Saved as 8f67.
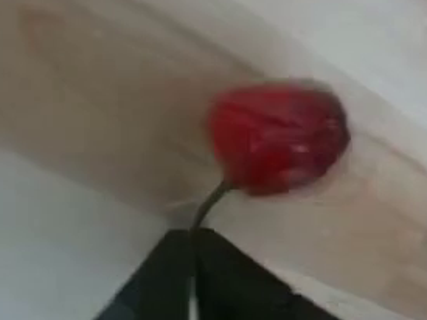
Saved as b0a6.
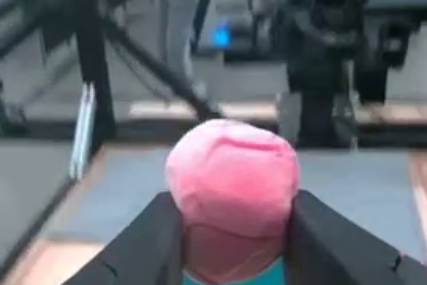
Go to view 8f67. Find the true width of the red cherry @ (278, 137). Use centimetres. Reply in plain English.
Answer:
It measures about 2.7 centimetres.
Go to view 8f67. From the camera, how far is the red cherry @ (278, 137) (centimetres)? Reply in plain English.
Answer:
Around 9.5 centimetres.
